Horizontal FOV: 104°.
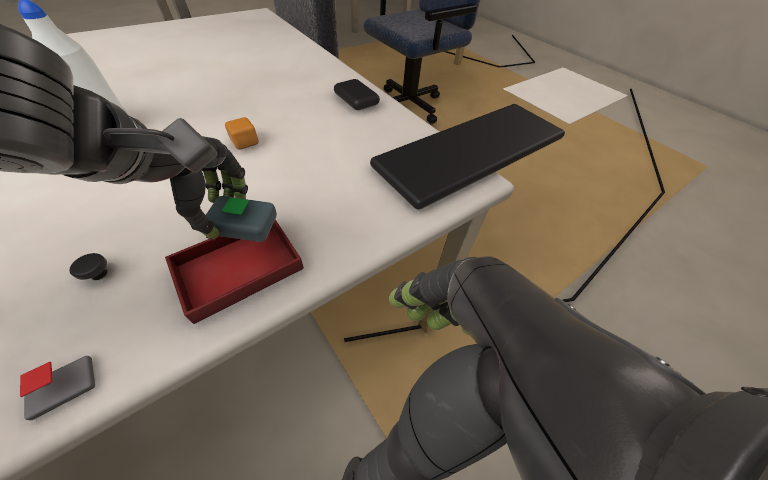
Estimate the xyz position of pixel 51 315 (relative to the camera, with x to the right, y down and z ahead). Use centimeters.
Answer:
(-44.0, 10.0, 39.9)

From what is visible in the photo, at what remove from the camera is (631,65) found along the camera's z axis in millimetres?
2801

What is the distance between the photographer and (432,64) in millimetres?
2774

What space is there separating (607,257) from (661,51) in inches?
96.39

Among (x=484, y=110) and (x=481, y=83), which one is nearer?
(x=484, y=110)

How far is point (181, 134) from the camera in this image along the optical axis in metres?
0.19

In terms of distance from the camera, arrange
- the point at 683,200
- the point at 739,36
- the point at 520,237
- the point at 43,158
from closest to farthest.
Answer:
the point at 43,158 → the point at 520,237 → the point at 683,200 → the point at 739,36

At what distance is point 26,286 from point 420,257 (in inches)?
46.77

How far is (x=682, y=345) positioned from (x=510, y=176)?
3.589 ft

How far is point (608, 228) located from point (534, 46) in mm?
2620

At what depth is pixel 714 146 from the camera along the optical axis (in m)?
2.15

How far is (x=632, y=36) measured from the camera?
8.890 ft

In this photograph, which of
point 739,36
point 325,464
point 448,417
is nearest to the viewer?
point 448,417

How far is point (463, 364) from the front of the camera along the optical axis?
3.62 inches

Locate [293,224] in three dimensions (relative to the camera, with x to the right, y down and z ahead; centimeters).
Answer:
(-15.5, -2.7, 51.8)

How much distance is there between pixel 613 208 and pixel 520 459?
6.711ft

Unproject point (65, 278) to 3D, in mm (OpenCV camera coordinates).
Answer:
(-457, 55, 433)

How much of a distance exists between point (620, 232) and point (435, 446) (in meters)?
1.91

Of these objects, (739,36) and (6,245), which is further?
(739,36)

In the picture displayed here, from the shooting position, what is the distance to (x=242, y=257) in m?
0.47

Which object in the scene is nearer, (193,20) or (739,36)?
(193,20)

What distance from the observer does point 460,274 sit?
0.429ft

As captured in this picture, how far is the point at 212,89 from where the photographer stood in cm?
79.4
